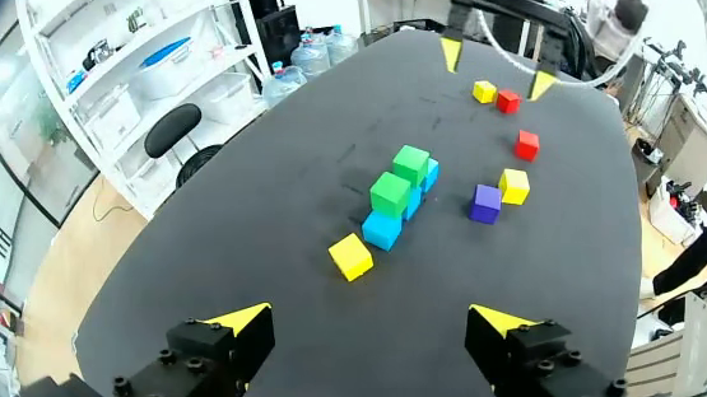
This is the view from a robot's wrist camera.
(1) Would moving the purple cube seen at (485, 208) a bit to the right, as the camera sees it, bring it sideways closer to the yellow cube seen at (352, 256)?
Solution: no
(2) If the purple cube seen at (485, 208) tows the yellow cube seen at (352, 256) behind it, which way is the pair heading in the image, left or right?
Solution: right
